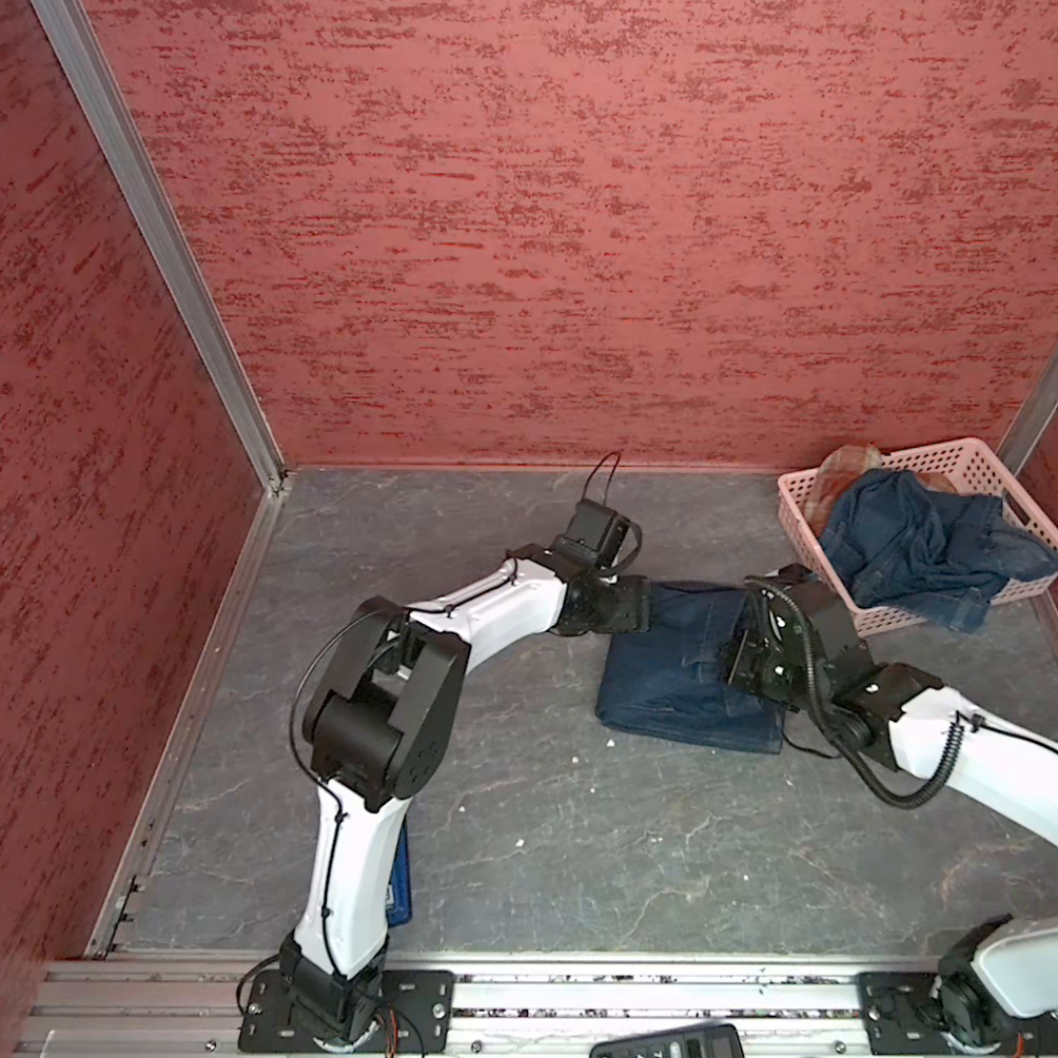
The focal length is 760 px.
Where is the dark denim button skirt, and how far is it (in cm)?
(665, 676), 90.9 cm
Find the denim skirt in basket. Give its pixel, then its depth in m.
(897, 540), 1.040 m
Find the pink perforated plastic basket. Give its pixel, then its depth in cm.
(964, 467), 121.1 cm
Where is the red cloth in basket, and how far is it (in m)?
(846, 461), 1.110 m
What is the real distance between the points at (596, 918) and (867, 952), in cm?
28.6
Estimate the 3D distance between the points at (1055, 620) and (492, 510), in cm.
86.5
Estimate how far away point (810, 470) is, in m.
1.132
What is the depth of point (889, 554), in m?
1.028
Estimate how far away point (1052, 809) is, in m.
0.508
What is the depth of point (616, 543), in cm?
83.9
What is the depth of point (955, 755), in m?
0.532
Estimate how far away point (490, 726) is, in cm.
95.8
